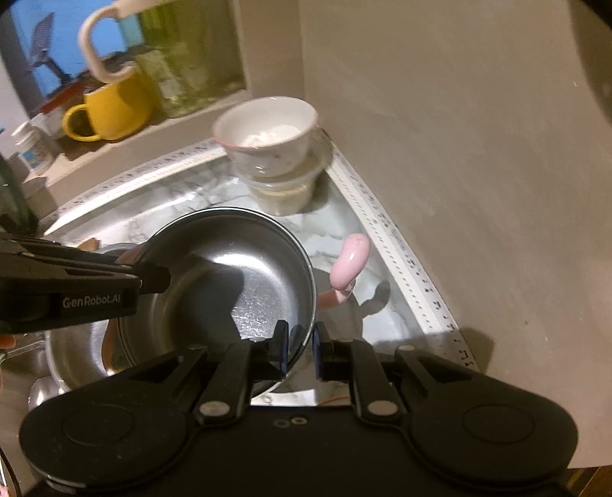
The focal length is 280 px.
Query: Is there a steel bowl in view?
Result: yes
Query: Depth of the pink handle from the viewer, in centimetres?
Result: approximately 15cm
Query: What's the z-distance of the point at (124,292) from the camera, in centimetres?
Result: approximately 12cm
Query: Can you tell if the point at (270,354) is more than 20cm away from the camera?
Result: no
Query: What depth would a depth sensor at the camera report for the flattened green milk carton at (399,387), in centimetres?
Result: There isn't a flattened green milk carton in this view.
